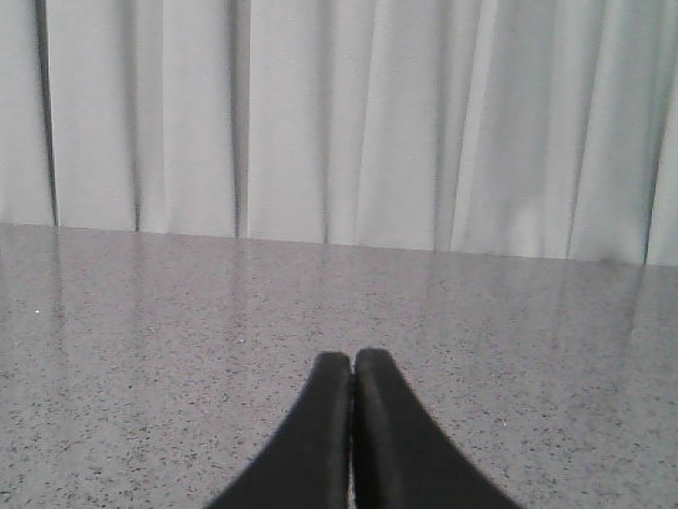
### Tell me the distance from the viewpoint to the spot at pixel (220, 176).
30.3 in

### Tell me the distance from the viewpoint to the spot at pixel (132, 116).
30.4 in

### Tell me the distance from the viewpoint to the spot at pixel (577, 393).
17.3 in

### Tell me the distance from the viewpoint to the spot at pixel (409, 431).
3.4 in

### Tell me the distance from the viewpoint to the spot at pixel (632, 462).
14.3 in

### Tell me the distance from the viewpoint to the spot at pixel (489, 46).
27.8 in

